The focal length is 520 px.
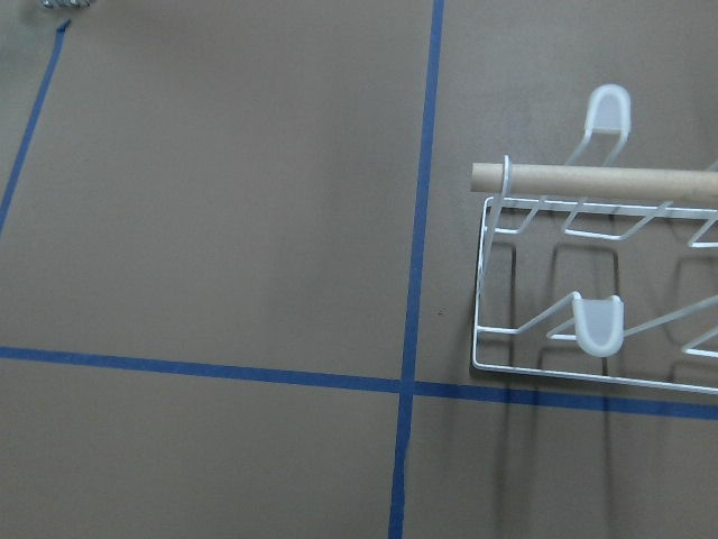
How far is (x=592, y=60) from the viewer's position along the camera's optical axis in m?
0.440

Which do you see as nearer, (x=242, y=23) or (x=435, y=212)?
(x=435, y=212)

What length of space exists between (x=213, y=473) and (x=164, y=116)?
0.327 meters

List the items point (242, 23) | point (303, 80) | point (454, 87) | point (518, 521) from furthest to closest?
point (242, 23) > point (303, 80) > point (454, 87) > point (518, 521)

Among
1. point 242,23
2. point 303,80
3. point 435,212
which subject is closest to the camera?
point 435,212

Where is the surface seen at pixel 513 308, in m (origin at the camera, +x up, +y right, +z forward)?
(-0.030, 0.113, 0.383)

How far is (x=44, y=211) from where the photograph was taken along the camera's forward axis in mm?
485

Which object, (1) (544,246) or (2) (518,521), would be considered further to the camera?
(1) (544,246)

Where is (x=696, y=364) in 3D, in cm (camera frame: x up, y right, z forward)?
(-6.6, 22.8, 35.1)

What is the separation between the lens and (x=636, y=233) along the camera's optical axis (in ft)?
1.265

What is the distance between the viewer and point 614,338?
0.221 m

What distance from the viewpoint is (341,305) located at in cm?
40.8

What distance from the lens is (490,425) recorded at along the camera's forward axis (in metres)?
0.363

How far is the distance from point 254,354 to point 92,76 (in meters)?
0.345

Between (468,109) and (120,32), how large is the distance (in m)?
0.373

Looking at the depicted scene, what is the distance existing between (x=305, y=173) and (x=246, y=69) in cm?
13.3

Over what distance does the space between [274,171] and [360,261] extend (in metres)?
0.117

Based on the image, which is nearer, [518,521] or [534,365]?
[518,521]

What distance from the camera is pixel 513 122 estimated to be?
43.4cm

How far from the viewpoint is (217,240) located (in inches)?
17.51

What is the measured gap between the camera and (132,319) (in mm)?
434

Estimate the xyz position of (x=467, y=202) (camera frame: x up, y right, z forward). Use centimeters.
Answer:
(5.2, 8.6, 41.8)

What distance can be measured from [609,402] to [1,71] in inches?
26.08
